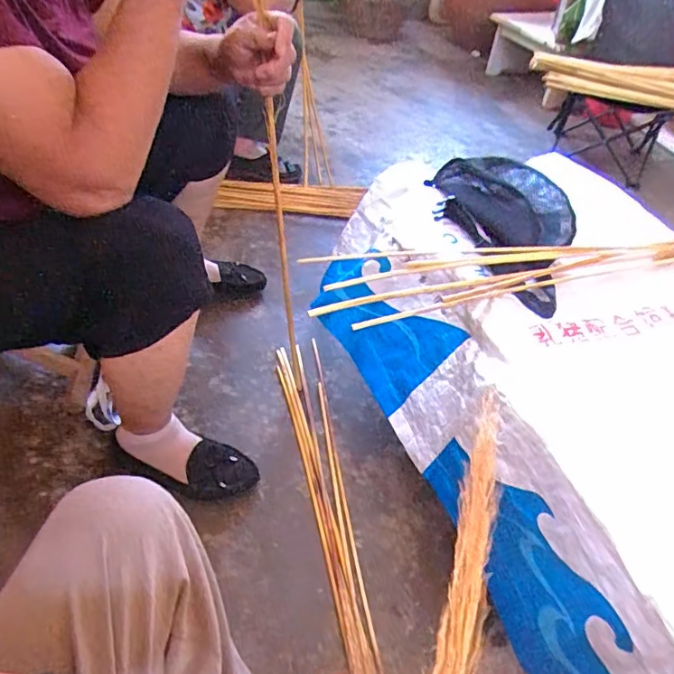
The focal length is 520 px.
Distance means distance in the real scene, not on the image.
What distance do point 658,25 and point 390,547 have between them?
1.475m

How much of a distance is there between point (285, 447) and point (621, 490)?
0.519 m

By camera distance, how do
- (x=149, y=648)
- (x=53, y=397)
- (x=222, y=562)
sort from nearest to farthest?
(x=149, y=648) < (x=222, y=562) < (x=53, y=397)

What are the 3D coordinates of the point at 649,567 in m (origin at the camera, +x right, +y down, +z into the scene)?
(0.296, 0.219, 0.491)

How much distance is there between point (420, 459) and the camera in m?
0.740

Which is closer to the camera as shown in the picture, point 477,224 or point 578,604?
point 578,604

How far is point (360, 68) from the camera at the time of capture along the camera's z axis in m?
2.012

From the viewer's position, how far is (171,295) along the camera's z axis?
28.08 inches

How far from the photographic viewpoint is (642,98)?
1.367 meters

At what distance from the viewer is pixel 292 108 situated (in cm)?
147.6

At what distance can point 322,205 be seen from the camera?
56.25 inches

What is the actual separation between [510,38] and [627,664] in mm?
1943

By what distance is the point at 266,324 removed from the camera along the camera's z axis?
111.3 centimetres

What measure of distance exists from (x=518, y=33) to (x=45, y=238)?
1.816m

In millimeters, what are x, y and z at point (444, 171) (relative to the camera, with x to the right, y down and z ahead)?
(191, -296, 925)

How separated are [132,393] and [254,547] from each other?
0.302 metres

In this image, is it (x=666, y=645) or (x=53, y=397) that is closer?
(x=666, y=645)

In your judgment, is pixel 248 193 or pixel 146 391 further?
pixel 248 193

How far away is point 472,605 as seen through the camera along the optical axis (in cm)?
31.6

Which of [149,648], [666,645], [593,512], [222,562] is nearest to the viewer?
[149,648]

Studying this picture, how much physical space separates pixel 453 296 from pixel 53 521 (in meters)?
0.531

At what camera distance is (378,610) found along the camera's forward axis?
71.8cm

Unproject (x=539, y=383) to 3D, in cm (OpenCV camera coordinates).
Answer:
(25.0, 5.7, 63.6)
